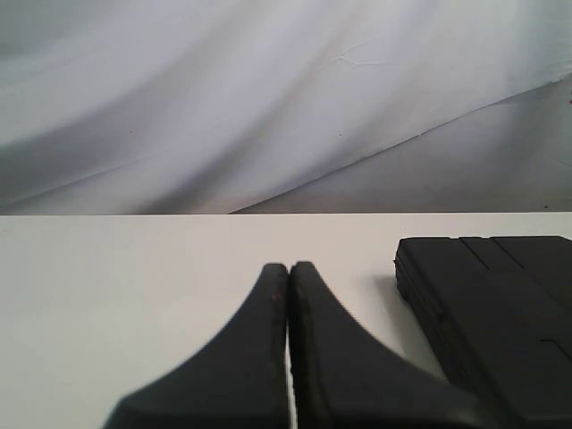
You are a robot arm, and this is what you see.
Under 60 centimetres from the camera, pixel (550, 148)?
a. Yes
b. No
b
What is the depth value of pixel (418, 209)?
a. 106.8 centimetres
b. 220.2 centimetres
a
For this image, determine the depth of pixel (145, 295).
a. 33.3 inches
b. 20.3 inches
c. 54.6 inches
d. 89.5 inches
b
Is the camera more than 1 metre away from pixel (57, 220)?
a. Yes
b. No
b
